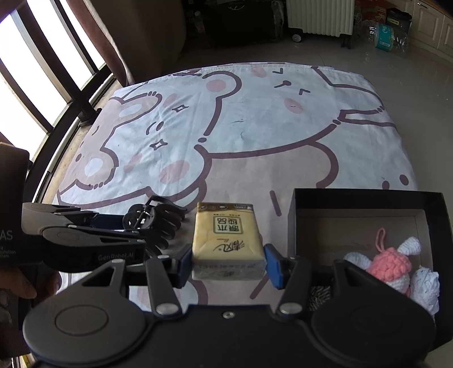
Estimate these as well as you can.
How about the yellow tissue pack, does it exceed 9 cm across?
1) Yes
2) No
2
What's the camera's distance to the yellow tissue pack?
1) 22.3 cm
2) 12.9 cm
2
